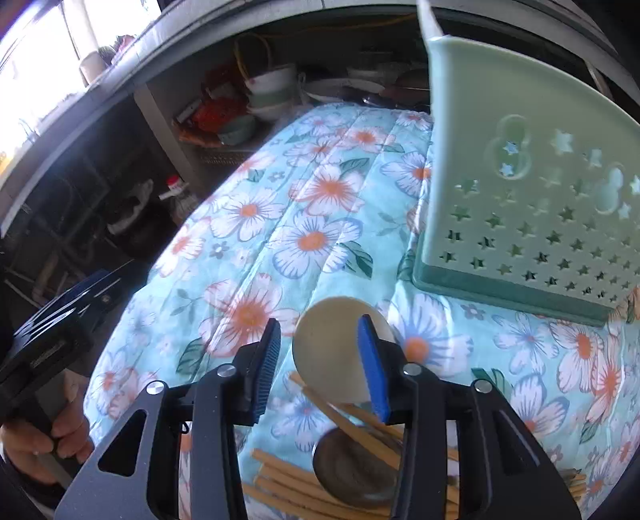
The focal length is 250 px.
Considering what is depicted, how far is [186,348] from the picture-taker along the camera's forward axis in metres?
0.141

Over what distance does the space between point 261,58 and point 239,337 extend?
3.213 feet

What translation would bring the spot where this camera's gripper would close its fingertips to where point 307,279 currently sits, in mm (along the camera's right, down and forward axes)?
(-7, -27, 32)

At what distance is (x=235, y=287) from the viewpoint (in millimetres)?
164

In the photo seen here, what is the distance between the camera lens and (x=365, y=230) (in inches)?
6.89

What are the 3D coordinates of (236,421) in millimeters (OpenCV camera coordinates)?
(-25, 50, 63)

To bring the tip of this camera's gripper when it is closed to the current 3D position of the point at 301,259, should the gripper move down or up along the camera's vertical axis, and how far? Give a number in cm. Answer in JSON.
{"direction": "up", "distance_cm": 4.0}

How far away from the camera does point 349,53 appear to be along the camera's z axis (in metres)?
0.536

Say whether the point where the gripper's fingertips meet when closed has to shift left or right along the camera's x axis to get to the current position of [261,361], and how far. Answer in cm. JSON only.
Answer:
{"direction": "left", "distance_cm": 2.2}

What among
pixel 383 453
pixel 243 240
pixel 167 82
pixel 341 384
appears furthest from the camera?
pixel 167 82

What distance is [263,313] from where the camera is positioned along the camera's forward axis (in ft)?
0.501

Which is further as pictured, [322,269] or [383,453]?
[322,269]

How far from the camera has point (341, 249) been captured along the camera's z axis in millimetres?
168

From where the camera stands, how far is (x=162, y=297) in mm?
167

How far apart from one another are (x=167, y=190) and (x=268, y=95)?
407 millimetres

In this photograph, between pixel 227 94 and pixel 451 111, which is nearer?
pixel 451 111

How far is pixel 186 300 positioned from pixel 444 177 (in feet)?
0.583

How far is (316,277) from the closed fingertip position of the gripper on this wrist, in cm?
4.2

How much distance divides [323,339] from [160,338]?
0.400 feet

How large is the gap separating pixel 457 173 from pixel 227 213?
0.187 meters

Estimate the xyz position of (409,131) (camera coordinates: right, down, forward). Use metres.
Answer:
(0.106, -0.153, 0.239)

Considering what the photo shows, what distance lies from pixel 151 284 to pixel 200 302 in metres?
0.070

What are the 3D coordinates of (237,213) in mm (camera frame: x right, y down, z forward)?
(-70, -45, 206)

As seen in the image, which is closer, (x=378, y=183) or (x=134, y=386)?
(x=134, y=386)

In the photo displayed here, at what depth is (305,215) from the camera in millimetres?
190

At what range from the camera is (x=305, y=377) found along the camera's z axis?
0.357ft

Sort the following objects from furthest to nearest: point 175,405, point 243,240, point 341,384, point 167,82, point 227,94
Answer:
point 227,94 → point 167,82 → point 243,240 → point 341,384 → point 175,405
